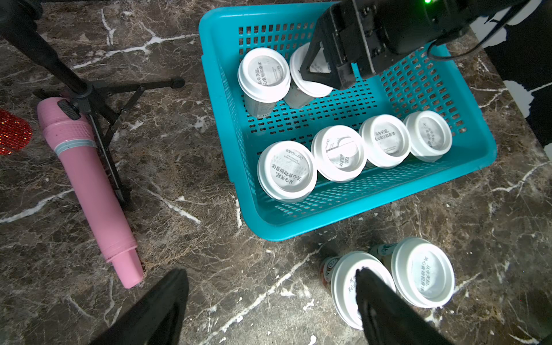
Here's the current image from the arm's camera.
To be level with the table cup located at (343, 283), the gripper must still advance 0.07 metres.
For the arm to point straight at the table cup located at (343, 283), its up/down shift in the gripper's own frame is 0.11 metres down.
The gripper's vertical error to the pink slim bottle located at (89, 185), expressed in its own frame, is 0.03 metres down.
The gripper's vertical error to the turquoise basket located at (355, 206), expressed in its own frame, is 0.04 metres down.
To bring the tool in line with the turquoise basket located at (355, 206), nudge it right.
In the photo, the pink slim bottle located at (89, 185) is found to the left of the gripper.
